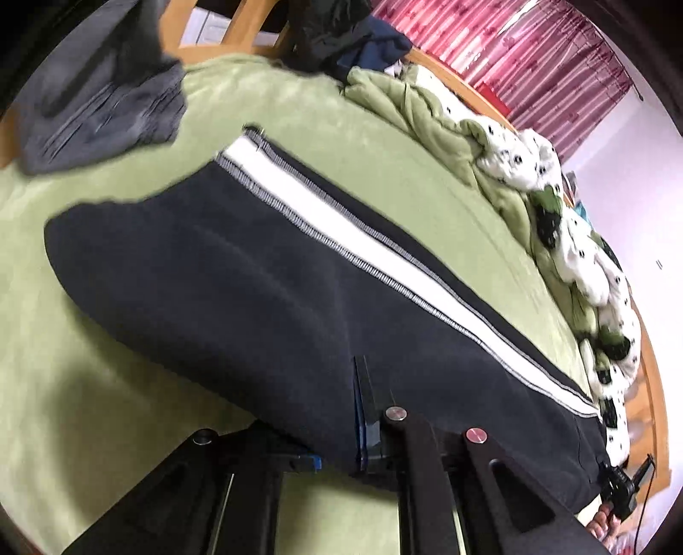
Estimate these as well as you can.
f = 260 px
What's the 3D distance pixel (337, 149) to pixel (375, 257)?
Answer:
about 22.2 cm
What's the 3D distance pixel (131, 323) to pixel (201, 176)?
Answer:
about 13.6 cm
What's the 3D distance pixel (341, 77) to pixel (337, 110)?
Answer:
about 30.3 cm
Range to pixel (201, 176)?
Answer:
about 17.2 cm
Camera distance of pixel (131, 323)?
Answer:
about 8.9 cm
